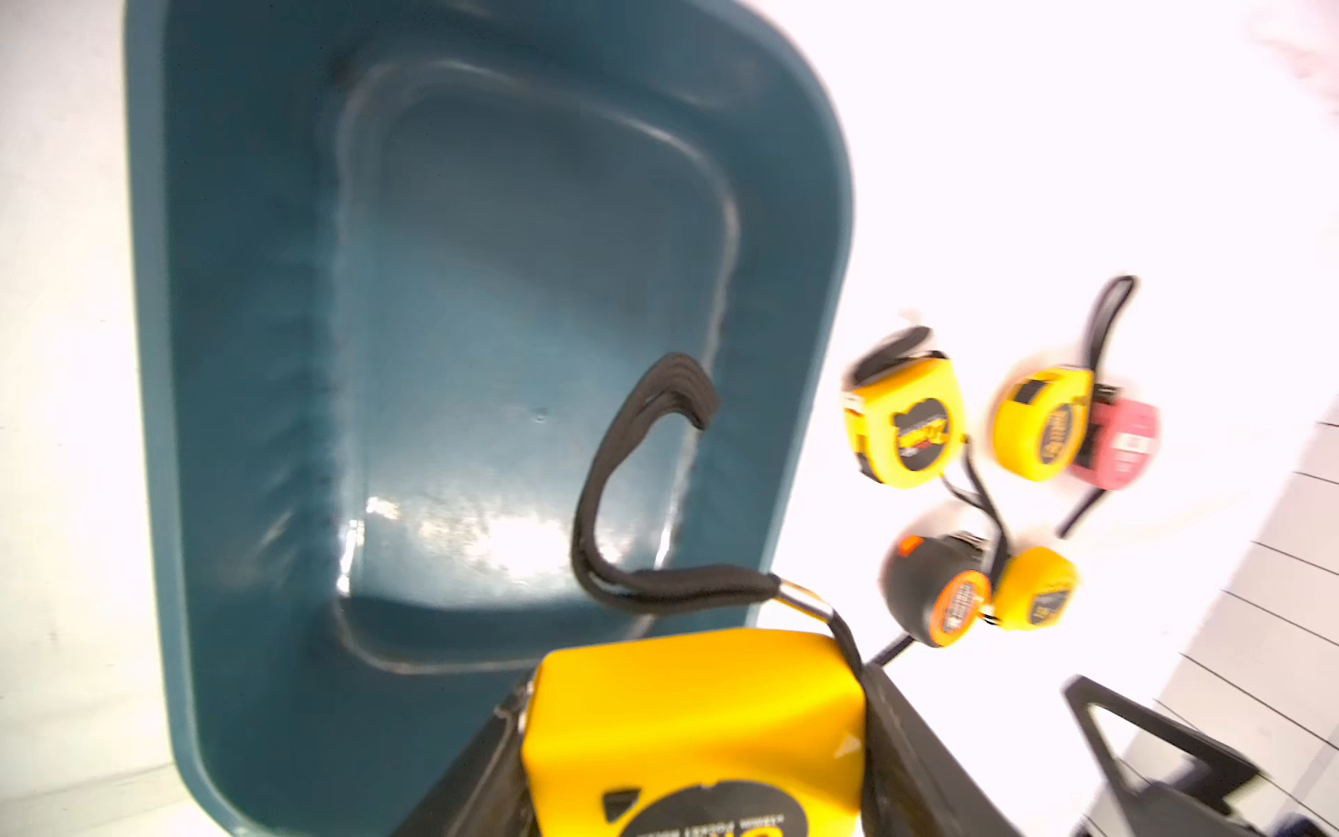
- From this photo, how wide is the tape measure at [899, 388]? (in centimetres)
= 5.9
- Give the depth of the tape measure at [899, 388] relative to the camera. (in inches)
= 8.8
